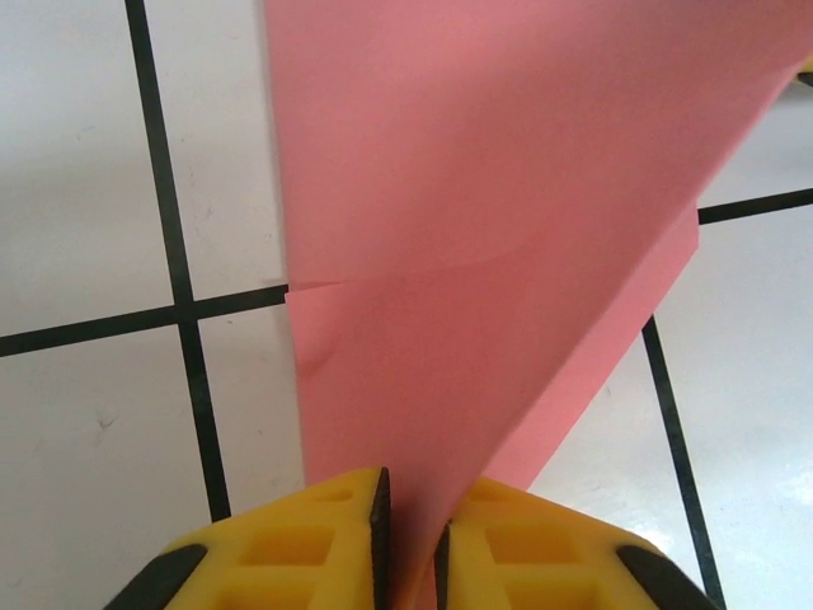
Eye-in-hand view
Prompt: Determine the axial distance between the fingertips and the curled sheet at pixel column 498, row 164. [cm] Leave out the unit.
Response: 4.8

Prompt: In the image from the wrist camera, what shift lines the gripper up on the curled sheet? [cm]
Response: right by 2.0, then up by 5.1

